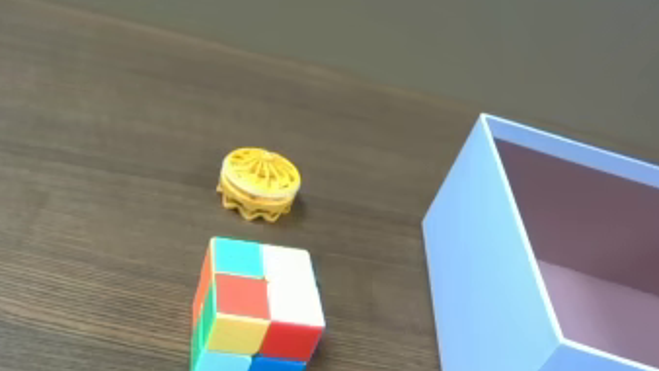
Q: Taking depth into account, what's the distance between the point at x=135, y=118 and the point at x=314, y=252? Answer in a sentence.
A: The actual distance between the point at x=135, y=118 and the point at x=314, y=252 is close to 17.0cm.
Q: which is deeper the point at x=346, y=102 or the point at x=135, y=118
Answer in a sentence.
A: As for the point at x=346, y=102 and the point at x=135, y=118, the farther away is the point at x=346, y=102.
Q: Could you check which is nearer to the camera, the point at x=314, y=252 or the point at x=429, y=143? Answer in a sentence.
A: Checking the point at x=314, y=252 against the point at x=429, y=143, the one with less depth is the point at x=314, y=252.
